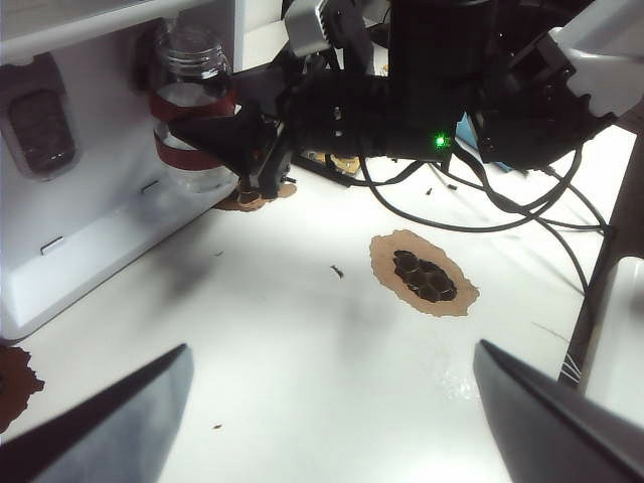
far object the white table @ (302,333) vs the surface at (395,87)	The white table @ (302,333)
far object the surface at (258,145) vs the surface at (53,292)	The surface at (53,292)
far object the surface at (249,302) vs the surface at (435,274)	The surface at (435,274)
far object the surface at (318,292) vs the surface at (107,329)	The surface at (318,292)
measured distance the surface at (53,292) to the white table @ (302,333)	197 millimetres
